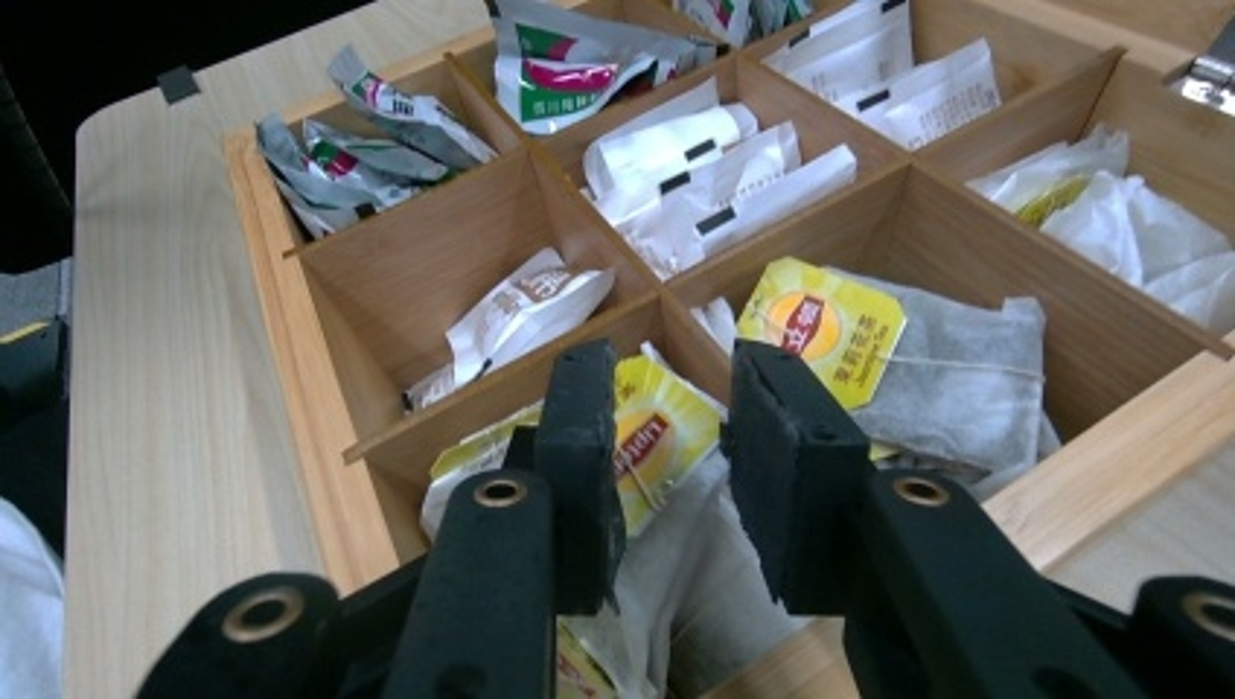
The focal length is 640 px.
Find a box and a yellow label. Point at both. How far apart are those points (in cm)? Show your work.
Box: at (365, 292), depth ≈ 17.9 cm
Yellow label: at (817, 313), depth ≈ 13.9 cm
Gap in the image plane ≈ 11.5 cm
Depth gap = 17.9 − 13.9 = 4.0 cm
Total distance = √(gap in the image plane² + depth gap²) = √(11.5² + 4.0²) = 12.2 cm
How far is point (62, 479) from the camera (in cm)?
29.1
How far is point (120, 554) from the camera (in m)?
0.203
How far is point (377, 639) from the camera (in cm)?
6.3
